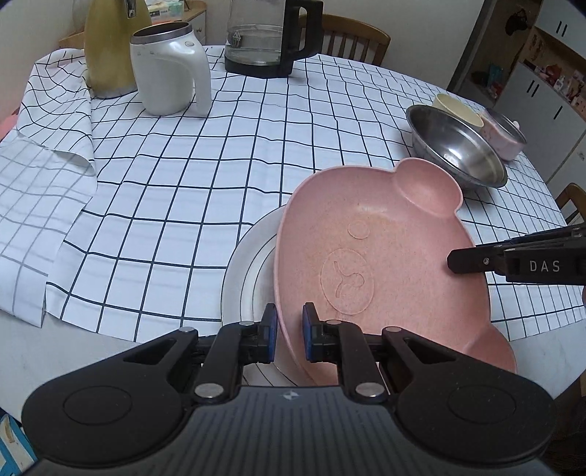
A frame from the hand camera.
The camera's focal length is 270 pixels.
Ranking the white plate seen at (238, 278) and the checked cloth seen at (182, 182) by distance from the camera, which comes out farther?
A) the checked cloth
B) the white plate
A) the checked cloth

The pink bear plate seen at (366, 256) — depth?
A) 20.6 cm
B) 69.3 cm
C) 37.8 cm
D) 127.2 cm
A) 20.6 cm

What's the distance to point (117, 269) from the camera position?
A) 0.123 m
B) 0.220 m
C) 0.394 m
B) 0.220 m

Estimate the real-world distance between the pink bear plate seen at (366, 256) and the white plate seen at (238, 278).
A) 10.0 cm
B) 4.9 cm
A) 10.0 cm

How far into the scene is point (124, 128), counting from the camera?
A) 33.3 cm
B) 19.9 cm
A) 33.3 cm

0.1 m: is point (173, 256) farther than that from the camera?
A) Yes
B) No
A) Yes

